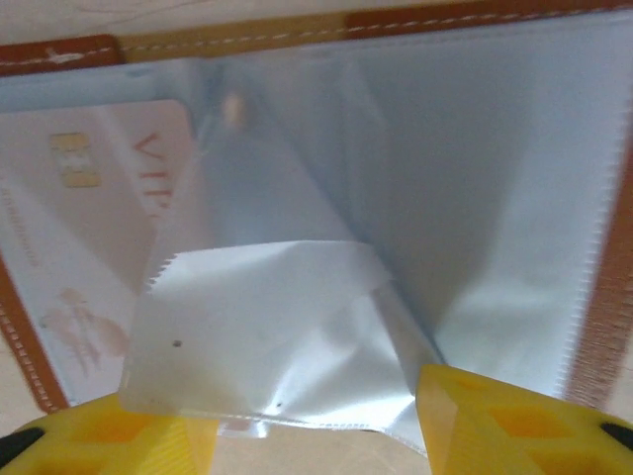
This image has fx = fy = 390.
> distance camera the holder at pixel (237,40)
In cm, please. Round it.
8 cm
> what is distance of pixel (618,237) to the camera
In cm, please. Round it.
8 cm
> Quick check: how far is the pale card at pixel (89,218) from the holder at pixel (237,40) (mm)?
54 mm
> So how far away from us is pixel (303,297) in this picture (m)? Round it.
0.08 m
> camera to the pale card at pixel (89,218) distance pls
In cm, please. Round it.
9 cm
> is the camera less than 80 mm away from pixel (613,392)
No
